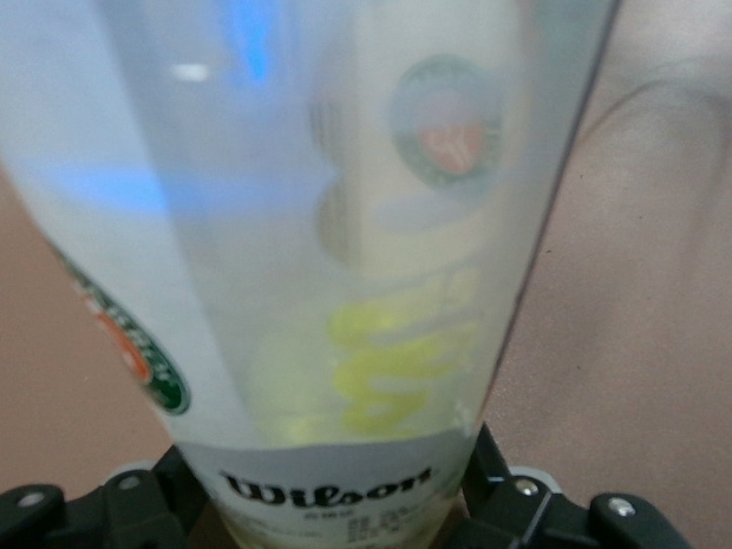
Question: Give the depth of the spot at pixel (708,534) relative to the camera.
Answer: It's about 14.2 cm away.

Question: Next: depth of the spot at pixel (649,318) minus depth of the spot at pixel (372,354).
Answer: It's 12.0 cm farther away.

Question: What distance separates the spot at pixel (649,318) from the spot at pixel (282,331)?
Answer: That's roughly 19.0 cm.

